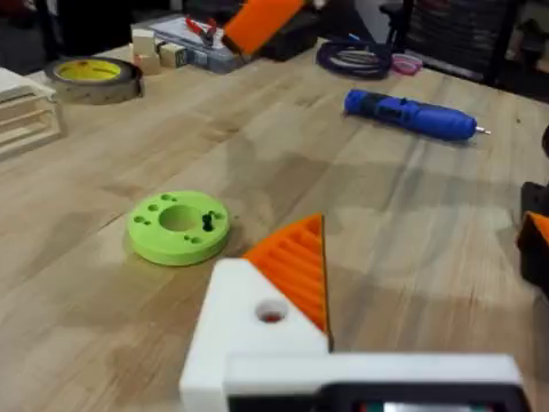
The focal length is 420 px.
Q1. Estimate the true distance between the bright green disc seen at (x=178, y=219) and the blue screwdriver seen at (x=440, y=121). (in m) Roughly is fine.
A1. about 0.41 m

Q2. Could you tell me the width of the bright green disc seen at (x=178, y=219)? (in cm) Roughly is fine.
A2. about 9 cm

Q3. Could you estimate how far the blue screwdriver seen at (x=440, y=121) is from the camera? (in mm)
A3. about 624 mm

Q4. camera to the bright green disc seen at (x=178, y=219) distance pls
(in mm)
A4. about 397 mm

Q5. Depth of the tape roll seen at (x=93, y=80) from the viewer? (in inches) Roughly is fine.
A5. about 22 in

